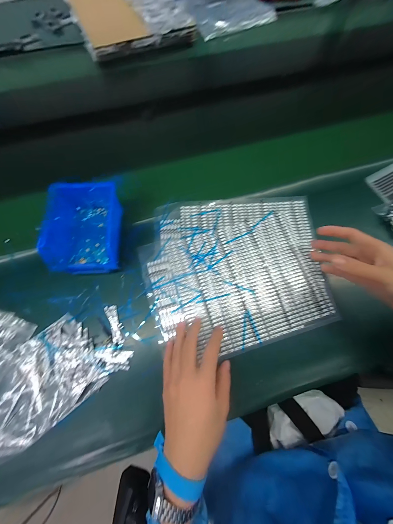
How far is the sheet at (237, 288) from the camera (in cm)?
37.9
